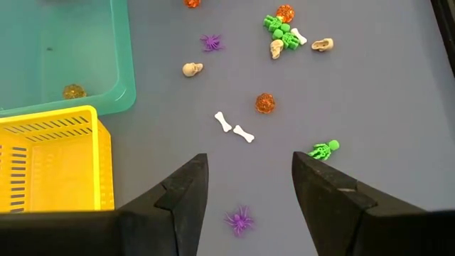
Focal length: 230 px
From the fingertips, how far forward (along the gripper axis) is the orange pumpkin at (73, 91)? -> 6.5 inches
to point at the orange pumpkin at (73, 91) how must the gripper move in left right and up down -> left by 7.4 inches, up by 0.1 inches
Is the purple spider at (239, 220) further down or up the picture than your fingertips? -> down
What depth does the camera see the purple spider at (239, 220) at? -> 9.7 inches
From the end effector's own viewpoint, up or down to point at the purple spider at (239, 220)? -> down
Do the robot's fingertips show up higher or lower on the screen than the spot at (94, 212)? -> higher
